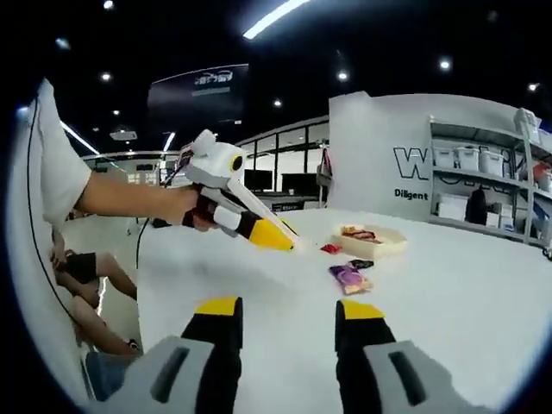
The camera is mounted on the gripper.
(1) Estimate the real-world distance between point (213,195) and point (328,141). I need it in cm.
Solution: around 361.5 cm
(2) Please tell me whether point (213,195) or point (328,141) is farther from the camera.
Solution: point (328,141)
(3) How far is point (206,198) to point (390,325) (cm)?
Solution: around 25.3 cm
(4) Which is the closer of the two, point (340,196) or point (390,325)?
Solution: point (390,325)
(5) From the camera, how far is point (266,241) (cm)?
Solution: around 19.4 cm
